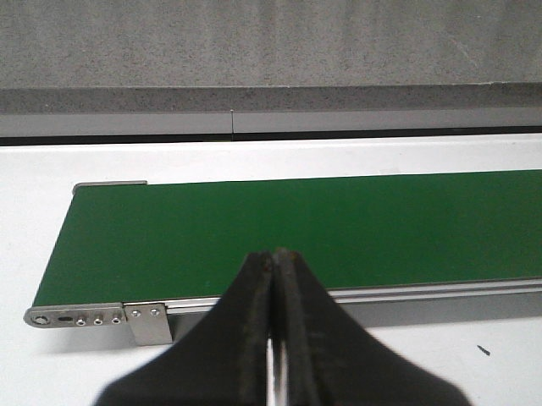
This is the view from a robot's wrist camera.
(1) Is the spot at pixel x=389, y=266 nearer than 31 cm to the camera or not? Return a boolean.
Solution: False
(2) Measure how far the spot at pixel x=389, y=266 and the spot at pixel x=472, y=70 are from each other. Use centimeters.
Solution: About 39.0 cm.
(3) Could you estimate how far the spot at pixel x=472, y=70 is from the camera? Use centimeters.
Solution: About 62.4 cm.
